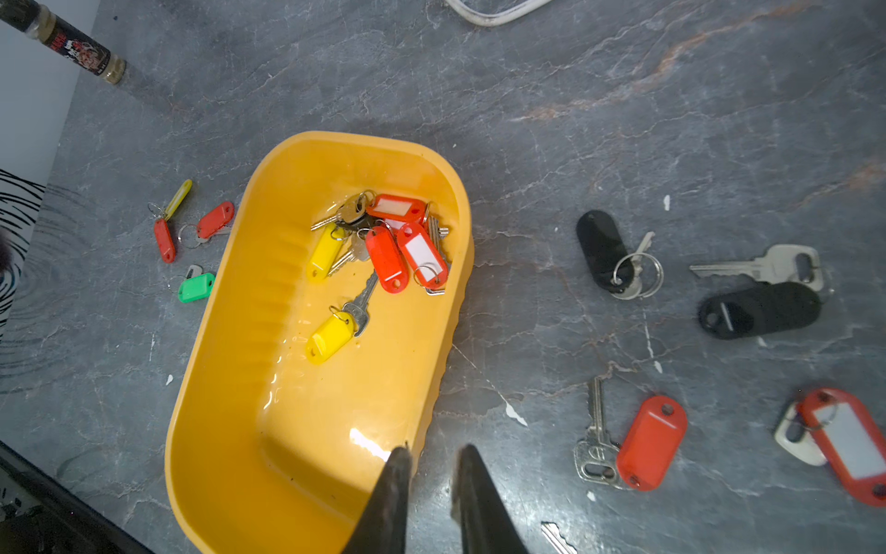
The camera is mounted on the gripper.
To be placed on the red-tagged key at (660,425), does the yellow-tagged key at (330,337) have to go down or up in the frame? down
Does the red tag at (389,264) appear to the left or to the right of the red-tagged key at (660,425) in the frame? left
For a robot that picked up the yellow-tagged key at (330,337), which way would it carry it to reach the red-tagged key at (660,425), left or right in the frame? right
